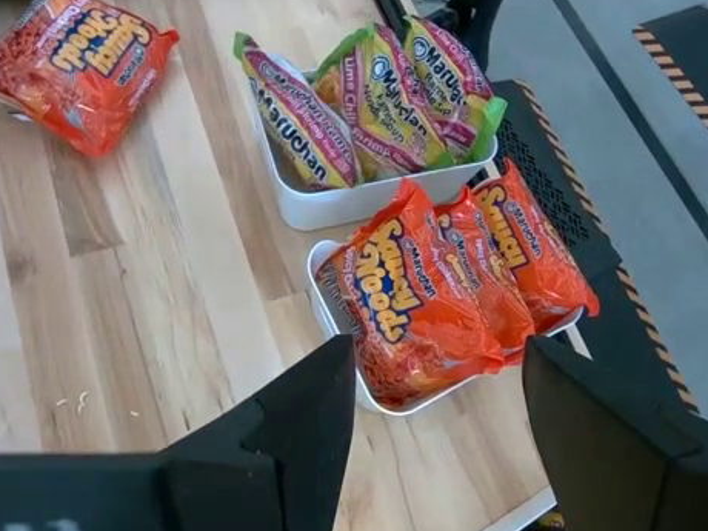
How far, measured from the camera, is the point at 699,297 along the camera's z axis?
1526 millimetres

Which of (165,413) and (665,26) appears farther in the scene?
(665,26)

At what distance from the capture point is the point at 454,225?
0.376 meters

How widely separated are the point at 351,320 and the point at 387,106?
19.0 cm

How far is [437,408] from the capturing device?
423 millimetres

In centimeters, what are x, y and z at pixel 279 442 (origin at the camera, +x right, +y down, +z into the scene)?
(-0.9, 2.2, 6.2)

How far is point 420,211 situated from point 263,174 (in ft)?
0.629

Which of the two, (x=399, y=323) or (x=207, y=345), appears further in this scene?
(x=207, y=345)

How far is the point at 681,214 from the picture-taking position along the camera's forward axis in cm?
164.8

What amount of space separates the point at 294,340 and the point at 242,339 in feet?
0.140

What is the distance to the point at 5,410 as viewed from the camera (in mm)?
373

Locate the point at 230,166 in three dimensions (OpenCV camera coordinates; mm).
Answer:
(-115, -92, 476)

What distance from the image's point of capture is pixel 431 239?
13.57 inches

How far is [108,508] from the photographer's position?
0.120 ft

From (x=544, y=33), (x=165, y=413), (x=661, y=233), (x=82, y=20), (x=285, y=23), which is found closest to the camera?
(x=165, y=413)

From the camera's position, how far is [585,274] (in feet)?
2.655

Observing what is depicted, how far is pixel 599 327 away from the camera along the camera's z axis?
130.2 centimetres

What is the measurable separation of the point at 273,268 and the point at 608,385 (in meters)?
0.387

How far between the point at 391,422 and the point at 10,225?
13.79 inches

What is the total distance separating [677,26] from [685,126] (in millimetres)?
548

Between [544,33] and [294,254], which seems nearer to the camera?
[294,254]

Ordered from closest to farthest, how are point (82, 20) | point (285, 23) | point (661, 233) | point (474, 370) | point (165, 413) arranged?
1. point (474, 370)
2. point (165, 413)
3. point (82, 20)
4. point (285, 23)
5. point (661, 233)

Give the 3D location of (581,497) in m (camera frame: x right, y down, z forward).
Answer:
(0.036, 0.037, 0.075)
